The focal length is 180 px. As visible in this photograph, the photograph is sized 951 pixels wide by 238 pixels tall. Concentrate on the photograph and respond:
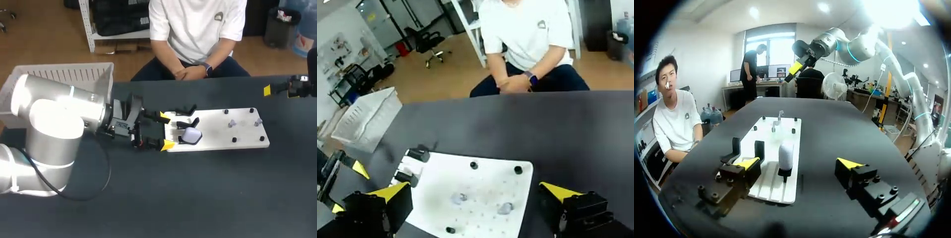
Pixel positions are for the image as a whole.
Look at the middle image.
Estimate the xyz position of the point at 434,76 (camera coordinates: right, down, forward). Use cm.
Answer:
(-59.7, -62.4, 249.1)

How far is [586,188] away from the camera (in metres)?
0.204

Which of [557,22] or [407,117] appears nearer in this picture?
[407,117]

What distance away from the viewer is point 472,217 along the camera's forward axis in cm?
23.9

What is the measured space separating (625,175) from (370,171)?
1.976 ft

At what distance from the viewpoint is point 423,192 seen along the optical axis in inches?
12.03

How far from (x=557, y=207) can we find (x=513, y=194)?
18.5cm

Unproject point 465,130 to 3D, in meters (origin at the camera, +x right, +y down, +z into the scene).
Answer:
(-0.022, 0.026, 0.387)

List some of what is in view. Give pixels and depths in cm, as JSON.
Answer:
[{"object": "board", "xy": [481, 234], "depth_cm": 21.5}]

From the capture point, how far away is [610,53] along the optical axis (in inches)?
52.83

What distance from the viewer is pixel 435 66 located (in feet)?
9.110

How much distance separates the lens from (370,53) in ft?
12.406

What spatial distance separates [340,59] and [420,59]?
6.588 feet

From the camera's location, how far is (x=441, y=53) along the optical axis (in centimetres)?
292.7

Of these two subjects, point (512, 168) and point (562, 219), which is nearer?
point (562, 219)

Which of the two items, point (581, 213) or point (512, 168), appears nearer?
point (581, 213)

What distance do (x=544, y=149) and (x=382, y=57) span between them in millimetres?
5091

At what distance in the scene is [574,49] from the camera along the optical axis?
1700mm
